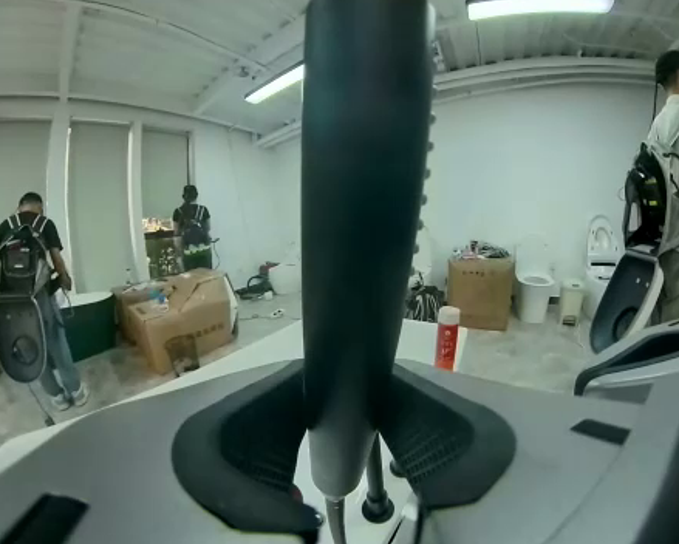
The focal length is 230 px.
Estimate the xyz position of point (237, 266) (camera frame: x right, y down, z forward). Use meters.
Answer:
(-1.599, -0.068, 3.485)

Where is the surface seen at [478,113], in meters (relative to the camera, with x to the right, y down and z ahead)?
(1.657, -1.832, 2.145)

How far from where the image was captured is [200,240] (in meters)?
2.349

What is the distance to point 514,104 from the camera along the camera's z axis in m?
1.901

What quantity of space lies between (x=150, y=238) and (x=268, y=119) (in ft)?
8.536

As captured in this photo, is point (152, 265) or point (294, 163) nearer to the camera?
point (152, 265)

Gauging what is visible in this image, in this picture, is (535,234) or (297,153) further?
(297,153)

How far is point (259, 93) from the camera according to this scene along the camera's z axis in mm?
2058

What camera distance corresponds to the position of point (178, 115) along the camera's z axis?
95.16 inches

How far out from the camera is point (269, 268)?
352.9 centimetres

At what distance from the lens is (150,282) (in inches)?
84.43

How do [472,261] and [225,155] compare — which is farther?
[225,155]

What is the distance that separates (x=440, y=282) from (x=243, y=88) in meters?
3.534

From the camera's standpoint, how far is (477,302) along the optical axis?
1.938 metres

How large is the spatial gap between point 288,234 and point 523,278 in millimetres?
3503

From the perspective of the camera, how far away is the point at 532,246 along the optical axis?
6.696ft

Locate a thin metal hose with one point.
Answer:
(334,526)

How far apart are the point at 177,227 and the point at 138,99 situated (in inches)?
65.95
